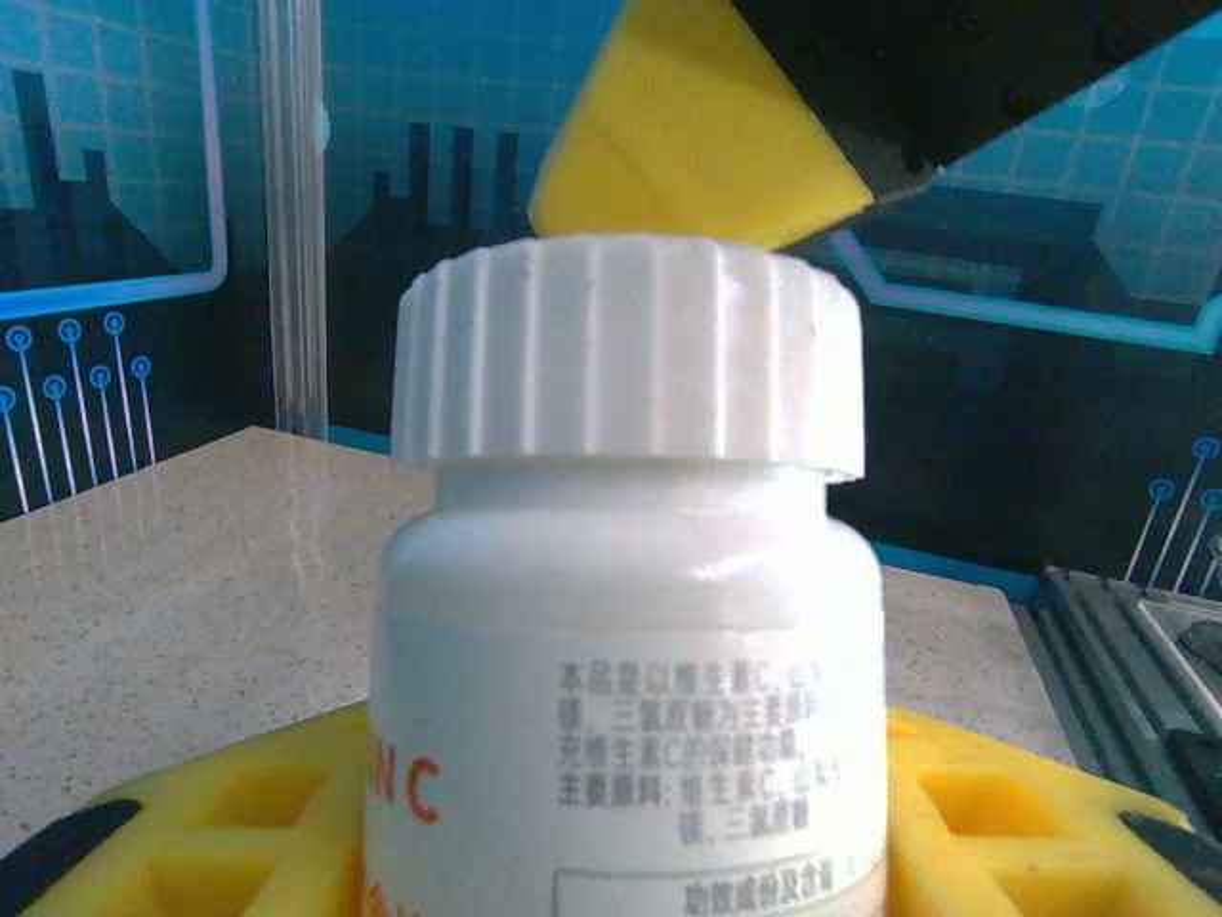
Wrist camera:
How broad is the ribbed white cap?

1.5 cm

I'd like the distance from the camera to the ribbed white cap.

4.8 cm

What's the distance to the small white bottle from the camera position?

4.4 cm

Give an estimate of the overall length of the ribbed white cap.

3.6 cm

